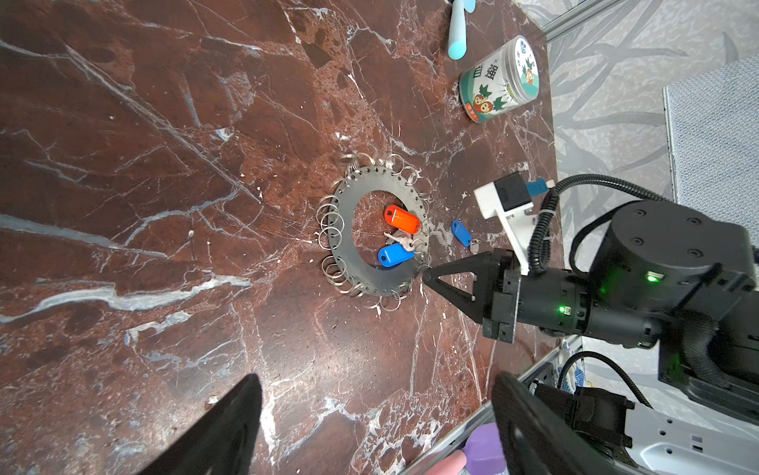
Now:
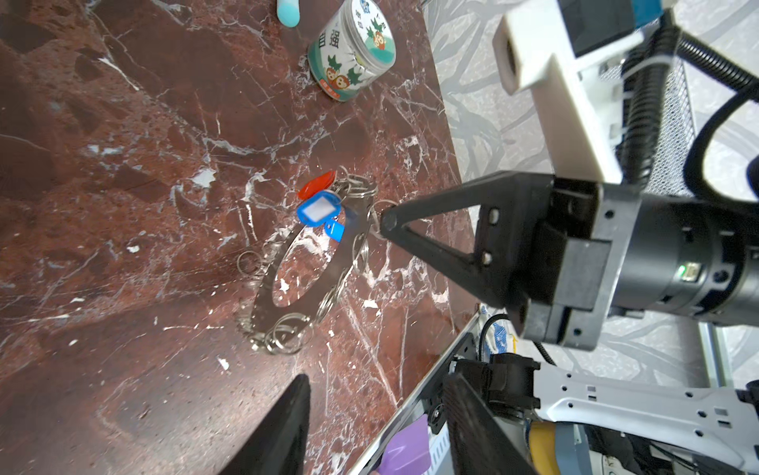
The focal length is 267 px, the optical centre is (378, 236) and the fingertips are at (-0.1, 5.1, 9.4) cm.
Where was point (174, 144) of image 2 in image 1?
[375, 139]
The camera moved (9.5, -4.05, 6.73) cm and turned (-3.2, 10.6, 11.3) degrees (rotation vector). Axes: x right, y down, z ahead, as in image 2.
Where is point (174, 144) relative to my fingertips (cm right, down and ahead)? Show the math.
In image 1: (375, 139)
Lens distortion: small
Corrected for the turn = (375, 139) rotated by (3.2, -10.6, -11.3) degrees = (303, 127)
Parallax in x = 303 − 174 = 129 px
Pixels from centre = 303 − 378 = -75 px
Depth = (focal length × move right − pixels from centre × move ahead) ÷ parallax = (267 × 9.5 − (-75) × 6.73) ÷ 129 = (2536.5 − (-504.75)) ÷ 129 = 3041.25 ÷ 129 = 23.6 cm
Right of the camera ≈ -18.0 cm
Down from the camera ≈ -7.6 cm
From the fingertips = (right, down, depth) − fingertips = (-18.0, -7.6, 23.6) − (-0.1, 5.1, 9.4) = (-17.9, -12.7, 14.2) cm
Between the fingers? no
